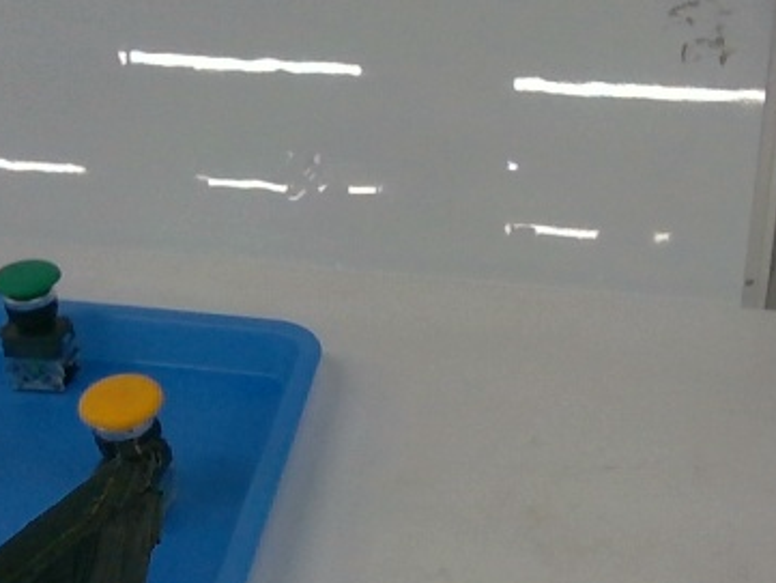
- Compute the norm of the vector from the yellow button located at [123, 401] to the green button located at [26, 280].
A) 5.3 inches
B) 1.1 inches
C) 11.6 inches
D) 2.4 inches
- A
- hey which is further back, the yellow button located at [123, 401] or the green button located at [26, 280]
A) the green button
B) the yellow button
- A
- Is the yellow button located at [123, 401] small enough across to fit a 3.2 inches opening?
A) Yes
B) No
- A
